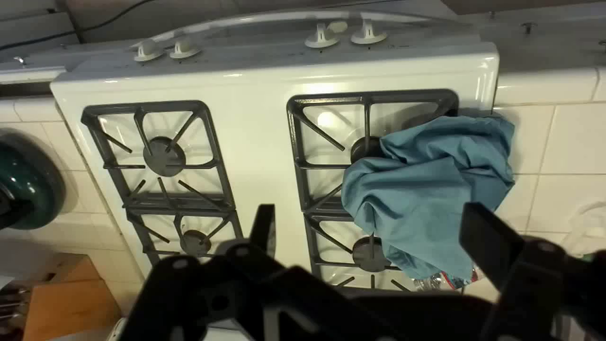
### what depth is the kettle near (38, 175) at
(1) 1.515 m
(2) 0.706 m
(2) 0.706 m

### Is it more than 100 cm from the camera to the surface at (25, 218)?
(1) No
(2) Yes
(1) No

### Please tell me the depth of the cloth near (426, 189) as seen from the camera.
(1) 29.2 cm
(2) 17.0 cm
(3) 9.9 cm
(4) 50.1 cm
(4) 50.1 cm

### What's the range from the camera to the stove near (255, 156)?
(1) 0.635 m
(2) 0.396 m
(1) 0.635 m

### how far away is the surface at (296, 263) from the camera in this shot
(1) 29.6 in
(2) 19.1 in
(1) 29.6 in

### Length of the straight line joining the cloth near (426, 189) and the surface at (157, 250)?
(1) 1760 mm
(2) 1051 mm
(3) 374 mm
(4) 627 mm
(4) 627 mm

